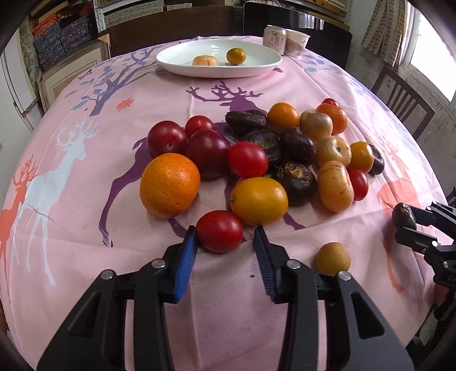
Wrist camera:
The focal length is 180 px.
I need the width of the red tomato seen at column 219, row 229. roughly 3.1 cm
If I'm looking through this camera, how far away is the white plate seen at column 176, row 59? Estimated at 29.6 cm.
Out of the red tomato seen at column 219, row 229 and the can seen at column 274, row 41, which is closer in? I'd say the red tomato.
